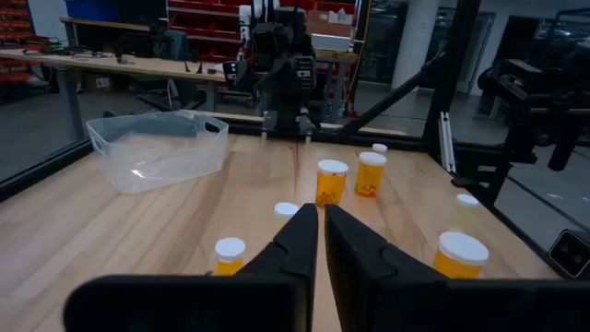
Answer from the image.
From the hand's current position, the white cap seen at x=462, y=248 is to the right.
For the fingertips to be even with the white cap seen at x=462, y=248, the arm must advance 5.9 inches.
